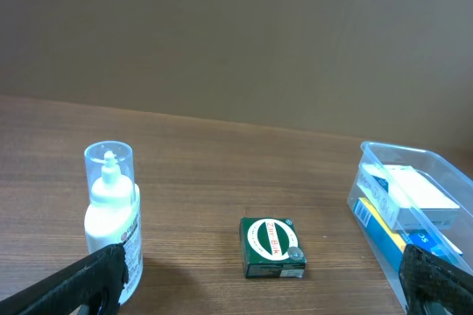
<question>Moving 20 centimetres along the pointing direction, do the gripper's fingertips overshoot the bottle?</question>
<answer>yes</answer>
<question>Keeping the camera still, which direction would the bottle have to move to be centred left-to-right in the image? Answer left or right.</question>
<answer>right</answer>
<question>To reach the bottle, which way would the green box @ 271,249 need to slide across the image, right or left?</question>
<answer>left</answer>
